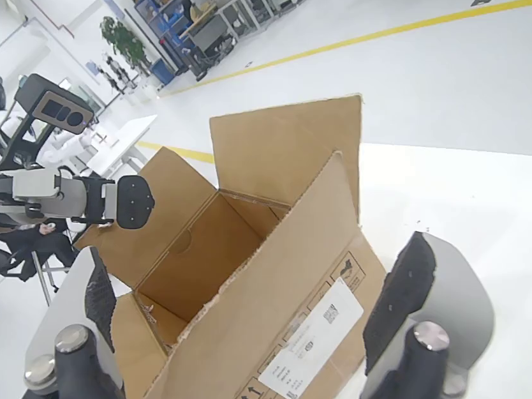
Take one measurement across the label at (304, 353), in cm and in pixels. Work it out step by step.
Physical span ≈ 12.7 cm
Endpoints: (275, 391), (352, 292)
Apparent span = sqrt((352 - 275)^2 + (391 - 292)^2) = 125 px
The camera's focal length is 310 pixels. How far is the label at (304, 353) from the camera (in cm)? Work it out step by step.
Distance from the camera = focal length * physical span / apparent span = 310 * 12.7 / 125 = 31.5 cm
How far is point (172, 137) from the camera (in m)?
3.856
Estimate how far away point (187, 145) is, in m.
3.361
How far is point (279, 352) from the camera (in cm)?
28.9
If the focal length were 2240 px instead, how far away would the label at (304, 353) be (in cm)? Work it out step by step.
Distance from the camera = focal length * physical span / apparent span = 2240 * 12.7 / 125 = 227.6 cm
